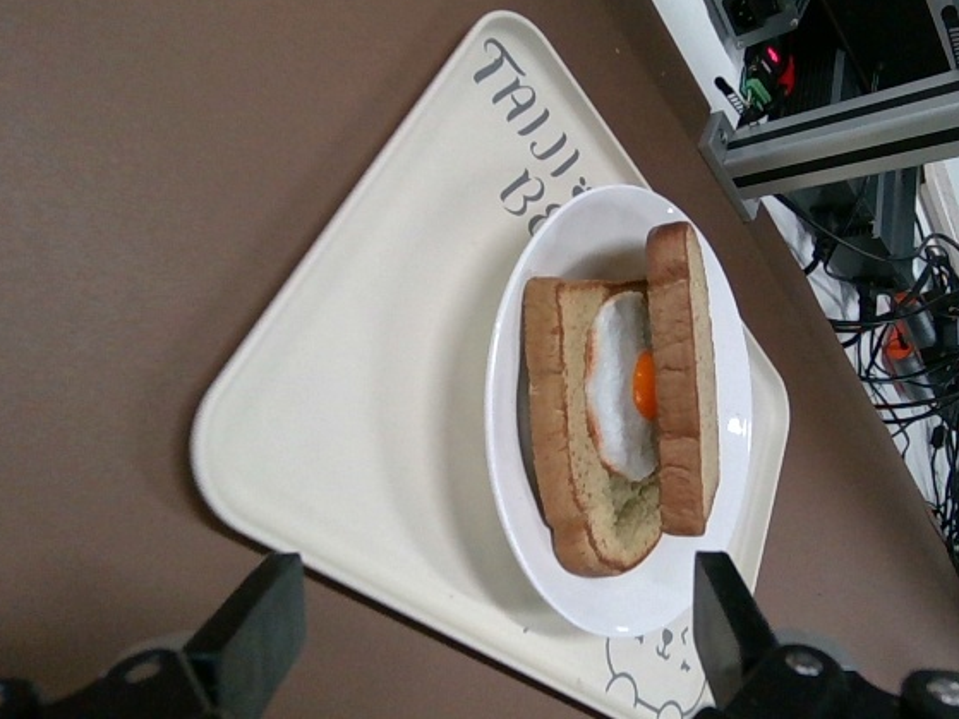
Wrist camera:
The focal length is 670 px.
What is the current distance between the fingertips and the tray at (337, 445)? I need it in inches.
=> 4.1 inches
For the egg, what's the left/right correction for the gripper? I need it in inches.
=> Right by 1.8 inches
Forward distance along the gripper's pointing direction, fingertips to the egg? I need it in inches.
=> 5.7 inches
